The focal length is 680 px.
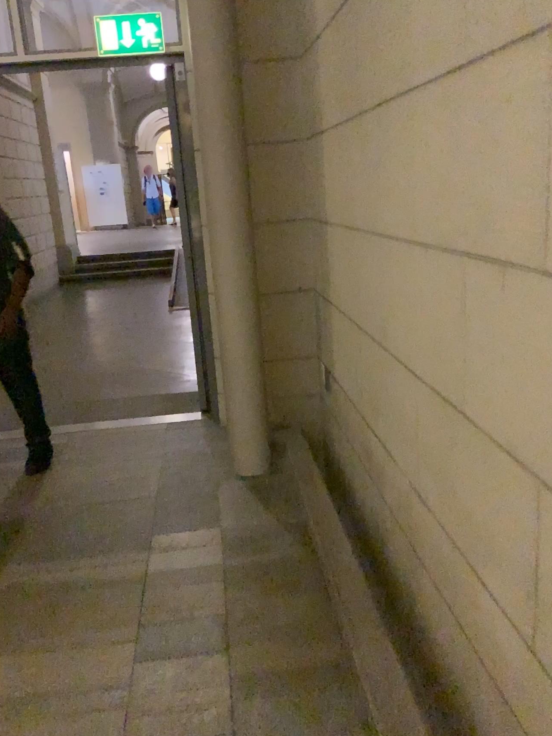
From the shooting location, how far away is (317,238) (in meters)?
3.50

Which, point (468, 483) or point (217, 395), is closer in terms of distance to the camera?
point (468, 483)

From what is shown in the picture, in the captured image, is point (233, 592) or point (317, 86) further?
point (317, 86)

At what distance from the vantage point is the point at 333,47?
2694 millimetres

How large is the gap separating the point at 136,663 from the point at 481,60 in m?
1.94

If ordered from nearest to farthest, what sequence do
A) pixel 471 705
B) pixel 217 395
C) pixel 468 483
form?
pixel 468 483
pixel 471 705
pixel 217 395

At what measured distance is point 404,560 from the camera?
2458 mm

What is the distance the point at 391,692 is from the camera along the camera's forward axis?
186 centimetres

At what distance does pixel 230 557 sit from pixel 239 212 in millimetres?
1536

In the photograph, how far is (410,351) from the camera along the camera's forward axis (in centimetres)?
211

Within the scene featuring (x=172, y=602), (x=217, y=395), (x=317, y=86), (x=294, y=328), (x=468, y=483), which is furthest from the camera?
(x=294, y=328)

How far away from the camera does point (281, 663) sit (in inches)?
83.3

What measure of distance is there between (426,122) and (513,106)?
19.7 inches

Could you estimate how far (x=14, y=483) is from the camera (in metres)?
3.59

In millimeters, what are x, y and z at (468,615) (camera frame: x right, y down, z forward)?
(506, 649, 1798)

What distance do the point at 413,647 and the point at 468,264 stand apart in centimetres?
143

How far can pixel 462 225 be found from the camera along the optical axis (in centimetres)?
158

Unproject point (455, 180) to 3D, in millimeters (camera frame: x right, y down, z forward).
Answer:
(417, -436, 1585)

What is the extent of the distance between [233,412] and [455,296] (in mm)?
1863

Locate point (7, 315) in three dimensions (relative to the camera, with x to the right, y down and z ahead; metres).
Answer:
(-1.31, -0.26, 3.33)

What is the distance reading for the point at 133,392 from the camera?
189 inches

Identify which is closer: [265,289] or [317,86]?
[317,86]

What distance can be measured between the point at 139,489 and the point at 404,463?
159 cm
